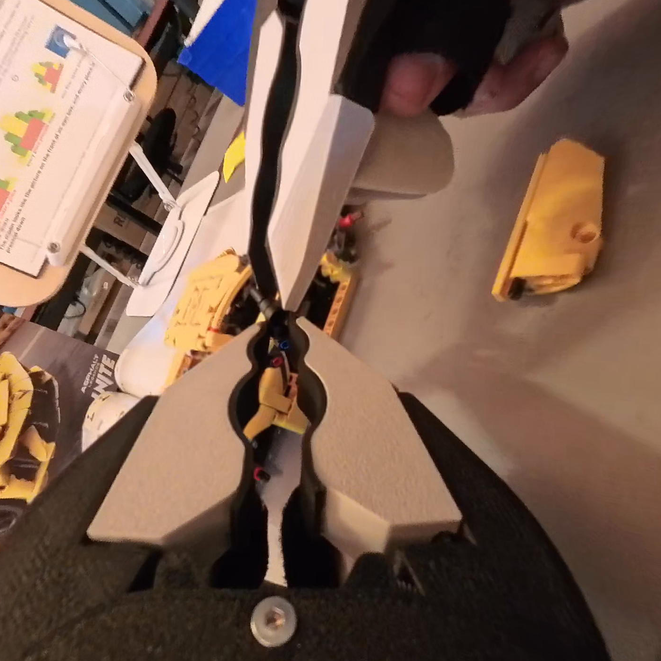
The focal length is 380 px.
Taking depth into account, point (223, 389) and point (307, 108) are 0.083 m apart.
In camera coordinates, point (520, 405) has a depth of 0.151 m.
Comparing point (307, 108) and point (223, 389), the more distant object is point (307, 108).
